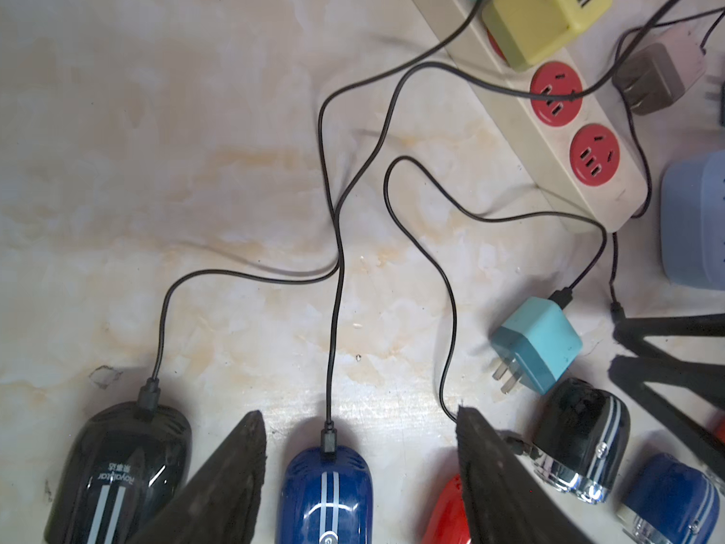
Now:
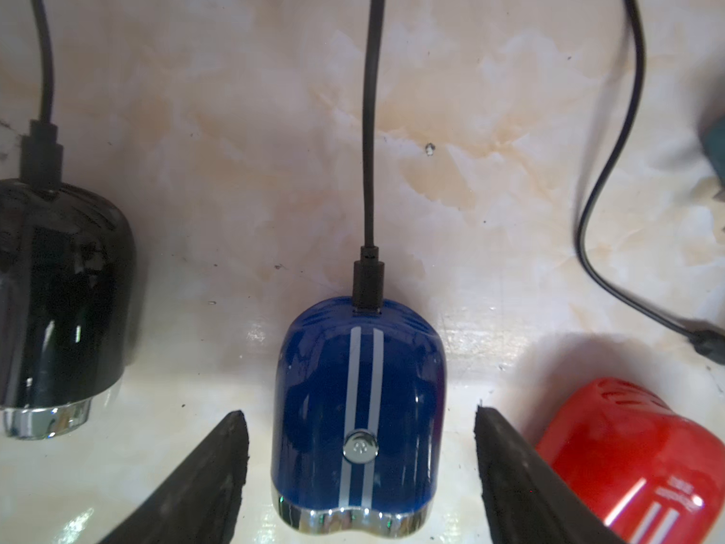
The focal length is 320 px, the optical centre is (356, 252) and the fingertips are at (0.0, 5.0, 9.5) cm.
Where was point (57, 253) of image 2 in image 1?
[160, 454]
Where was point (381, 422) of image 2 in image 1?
[339, 525]
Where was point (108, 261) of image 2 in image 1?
[182, 448]
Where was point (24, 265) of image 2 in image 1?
[143, 466]
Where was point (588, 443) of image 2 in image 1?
[449, 521]
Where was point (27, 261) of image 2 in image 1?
[144, 463]
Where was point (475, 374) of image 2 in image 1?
[391, 481]
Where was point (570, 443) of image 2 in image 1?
[442, 520]
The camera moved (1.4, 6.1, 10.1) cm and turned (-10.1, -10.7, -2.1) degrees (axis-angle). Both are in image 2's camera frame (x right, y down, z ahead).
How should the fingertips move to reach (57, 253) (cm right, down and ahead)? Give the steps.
Match in image 1: (160, 454)
Lens distortion: small
Without the rotation = (160, 454) rotated by (10.1, 10.7, 2.1) degrees = (241, 364)
Shift in x = 241 - 57 = 184 px
Pixels from centre = 241 - 356 = -115 px
Depth = (focal length · move right - pixels from centre · move ahead) / shift = (320 · 1.4 - (-115) · 10.1) / 184 = (448 - (-1161.5)) / 184 = 1609.5 / 184 = 8.7 cm
Right of the camera = (x - centre x) · depth / focal length = (57 - 356) · 8.7 / 320 = -8.1 cm
Down from the camera = (y - centre y) · depth / focal length = (253 - 252) · 8.7 / 320 = 0.0 cm
From the fingertips = (right, down, depth) - fingertips = (-8.1, 0.0, 8.7) - (0.0, 5.0, 9.5) = (-8.1, -5.0, -0.8) cm
Would the fingertips close on that exact spot? no
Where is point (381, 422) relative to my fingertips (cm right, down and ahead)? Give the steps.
Match in image 1: (339, 525)
Lens distortion: small, but non-square pixels can throw off triangulation
Estimated depth ≈ 9.3 cm
Right of the camera ≈ 0.7 cm
Down from the camera ≈ 4.6 cm
From the fingertips = (right, down, depth) - fingertips = (0.7, 4.6, 9.3) - (0.0, 5.0, 9.5) = (0.7, -0.4, -0.2) cm
Would the fingertips close on that exact spot? yes
